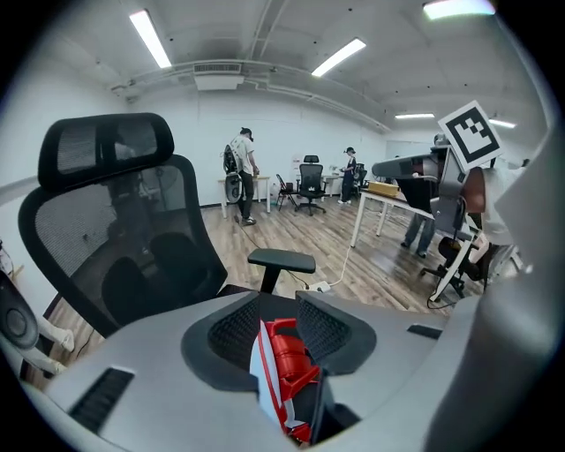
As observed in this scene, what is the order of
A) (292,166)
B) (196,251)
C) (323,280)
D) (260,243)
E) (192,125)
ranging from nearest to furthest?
(196,251)
(323,280)
(260,243)
(192,125)
(292,166)

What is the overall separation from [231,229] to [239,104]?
9.755 ft

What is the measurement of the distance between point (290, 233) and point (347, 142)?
396.9 cm

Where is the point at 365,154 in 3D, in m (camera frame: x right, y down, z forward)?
(3.142, -2.644, 4.118)

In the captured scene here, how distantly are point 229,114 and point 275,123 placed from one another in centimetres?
117.4

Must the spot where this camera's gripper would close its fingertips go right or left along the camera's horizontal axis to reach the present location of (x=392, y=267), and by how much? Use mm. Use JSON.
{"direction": "right", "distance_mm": 1260}

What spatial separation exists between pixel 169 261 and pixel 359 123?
5.88m

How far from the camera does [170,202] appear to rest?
0.34 metres

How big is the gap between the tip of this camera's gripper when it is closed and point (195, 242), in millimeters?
427

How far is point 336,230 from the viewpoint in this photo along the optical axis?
207.2 centimetres

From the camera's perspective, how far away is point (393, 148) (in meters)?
3.99

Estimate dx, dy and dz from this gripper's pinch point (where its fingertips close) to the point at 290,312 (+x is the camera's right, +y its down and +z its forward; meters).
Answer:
(0.029, 0.279, 0.346)

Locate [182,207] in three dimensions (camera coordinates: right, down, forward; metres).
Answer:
(-0.320, -0.062, 0.377)

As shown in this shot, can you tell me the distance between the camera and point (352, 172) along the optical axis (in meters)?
3.29

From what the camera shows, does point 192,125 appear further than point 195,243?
Yes

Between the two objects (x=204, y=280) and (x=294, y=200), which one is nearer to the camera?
(x=204, y=280)

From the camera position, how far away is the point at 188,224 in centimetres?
39.5

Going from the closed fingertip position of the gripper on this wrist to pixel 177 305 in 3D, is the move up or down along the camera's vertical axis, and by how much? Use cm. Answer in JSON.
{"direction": "down", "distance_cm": 21.2}

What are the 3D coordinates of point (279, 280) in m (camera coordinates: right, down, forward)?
(-0.008, 0.494, 1.160)

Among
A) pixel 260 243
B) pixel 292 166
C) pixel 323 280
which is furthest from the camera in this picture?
pixel 292 166

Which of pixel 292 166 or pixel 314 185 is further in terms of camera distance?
pixel 292 166

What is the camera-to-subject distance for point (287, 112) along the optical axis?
113.27 inches

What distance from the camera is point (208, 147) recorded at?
264.3 cm

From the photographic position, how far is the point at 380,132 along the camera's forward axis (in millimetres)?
4013

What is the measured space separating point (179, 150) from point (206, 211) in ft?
5.25

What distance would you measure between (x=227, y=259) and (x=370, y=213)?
3223 millimetres

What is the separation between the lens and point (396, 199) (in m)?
1.00
